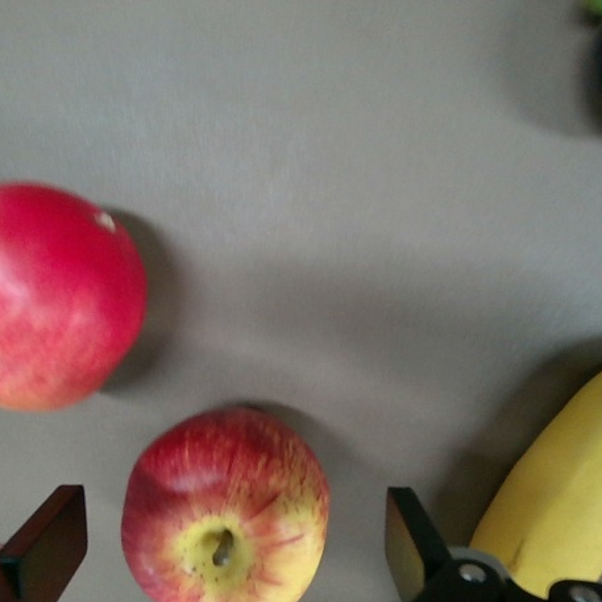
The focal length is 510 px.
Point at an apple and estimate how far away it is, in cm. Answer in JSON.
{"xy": [224, 527], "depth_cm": 16.1}
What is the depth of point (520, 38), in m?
0.185
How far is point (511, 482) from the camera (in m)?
0.195
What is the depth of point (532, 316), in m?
0.200
